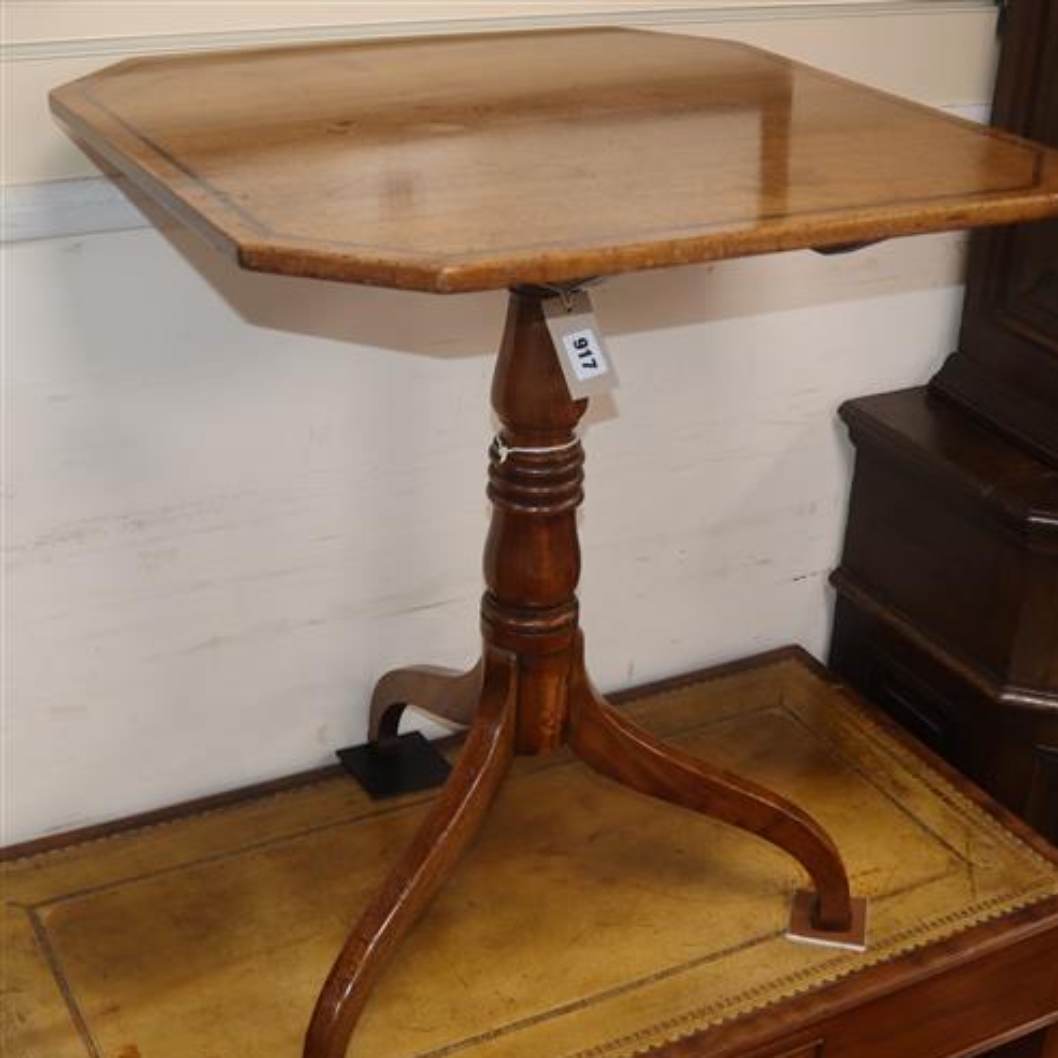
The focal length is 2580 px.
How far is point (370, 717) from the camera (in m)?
2.479
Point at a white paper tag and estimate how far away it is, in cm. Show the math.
Pixel: (579, 345)
Opposite edges: (562, 295), (594, 394)
Apparent size = √((594 - 562)² + (394 - 295)²) = 104 px
Actual size ≈ 8.1 cm
Distance from the camera = focal length × actual size / apparent size = 2580 × 8.1 / 104 = 200.9 cm
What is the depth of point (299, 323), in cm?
228.5
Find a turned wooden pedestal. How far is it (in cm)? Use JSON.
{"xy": [534, 708], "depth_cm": 215.5}
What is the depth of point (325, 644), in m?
2.456
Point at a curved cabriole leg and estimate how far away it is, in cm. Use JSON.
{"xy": [396, 919], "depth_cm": 207.4}
